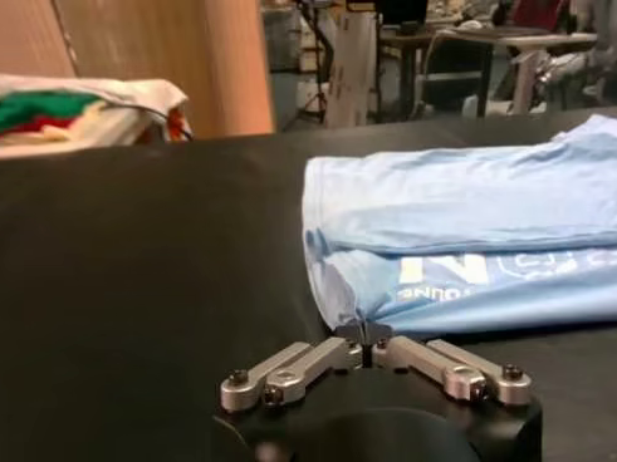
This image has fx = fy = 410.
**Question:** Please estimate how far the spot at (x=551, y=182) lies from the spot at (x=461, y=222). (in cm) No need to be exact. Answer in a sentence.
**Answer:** The distance is about 12 cm.

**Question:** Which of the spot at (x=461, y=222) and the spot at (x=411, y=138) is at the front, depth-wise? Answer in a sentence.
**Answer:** It looks like the spot at (x=461, y=222) is nearer.

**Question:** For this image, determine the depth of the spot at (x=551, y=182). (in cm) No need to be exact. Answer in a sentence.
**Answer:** It's 37 cm away.

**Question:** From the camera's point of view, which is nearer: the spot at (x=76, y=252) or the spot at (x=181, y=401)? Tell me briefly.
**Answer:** Closer: the spot at (x=181, y=401)

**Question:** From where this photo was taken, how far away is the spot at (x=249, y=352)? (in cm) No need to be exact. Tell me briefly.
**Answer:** Roughly 24 cm from the viewpoint.

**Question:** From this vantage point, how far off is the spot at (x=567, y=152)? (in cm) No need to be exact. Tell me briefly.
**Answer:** Depth: 42 cm.

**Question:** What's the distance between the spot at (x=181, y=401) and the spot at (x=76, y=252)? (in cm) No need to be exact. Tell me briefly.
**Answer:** Straight line: 20 cm.

